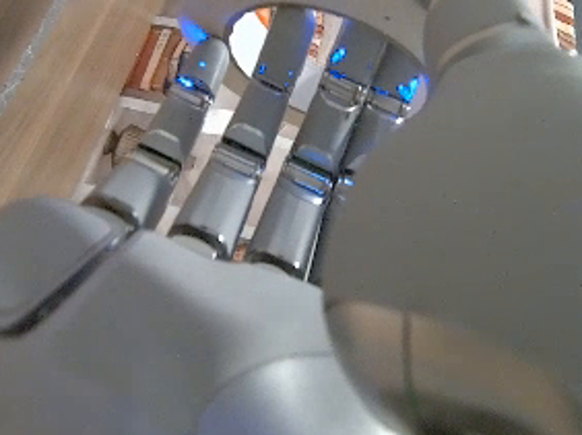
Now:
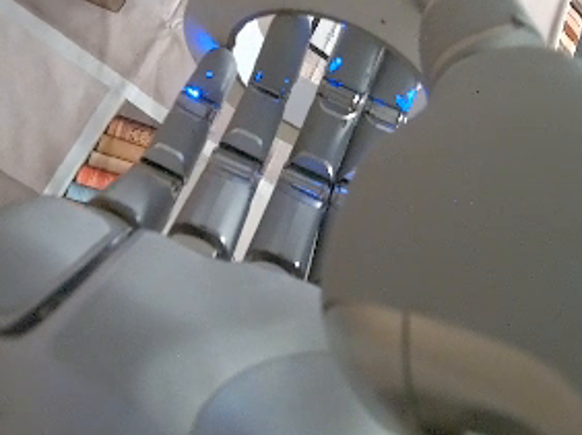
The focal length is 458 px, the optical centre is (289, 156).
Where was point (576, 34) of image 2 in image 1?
[571, 19]
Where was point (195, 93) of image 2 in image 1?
moved
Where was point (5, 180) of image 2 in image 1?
hidden
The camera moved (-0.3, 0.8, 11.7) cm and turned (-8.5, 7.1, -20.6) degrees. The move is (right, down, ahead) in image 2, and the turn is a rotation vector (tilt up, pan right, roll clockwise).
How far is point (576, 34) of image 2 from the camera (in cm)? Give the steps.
In image 1: (571, 19)
Lens distortion: small, but non-square pixels can throw off triangulation
Estimated depth ≈ 94.1 cm
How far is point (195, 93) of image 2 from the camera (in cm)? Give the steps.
In image 1: it moved, so can't triangulate
Estimated depth ≈ 14.4 cm
